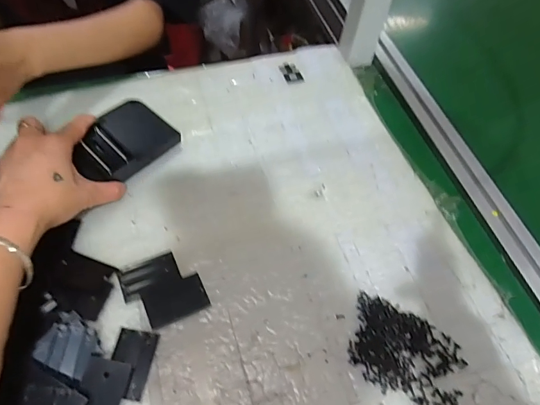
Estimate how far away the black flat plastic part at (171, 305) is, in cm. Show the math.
Endpoints: (146, 312), (204, 287)
Physical size: about 5.8 cm
Size in pixels = sqrt((204 - 146)^2 + (312 - 287)^2) = 63 px
Focal length: about 390 px
Distance from the camera = focal length * physical size / size in pixels = 390 * 5.8 / 63 = 35.9 cm
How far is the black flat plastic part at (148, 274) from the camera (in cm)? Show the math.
Endpoints: (121, 288), (177, 265)
Physical size: about 5.8 cm
Size in pixels = sqrt((177 - 121)^2 + (288 - 265)^2) = 61 px
Distance from the camera = focal length * physical size / size in pixels = 390 * 5.8 / 61 = 37.1 cm
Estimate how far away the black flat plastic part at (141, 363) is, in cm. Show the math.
Endpoints: (145, 331), (125, 398)
Physical size: about 5.9 cm
Size in pixels = sqrt((145 - 125)^2 + (398 - 331)^2) = 70 px
Distance from the camera = focal length * physical size / size in pixels = 390 * 5.9 / 70 = 32.9 cm
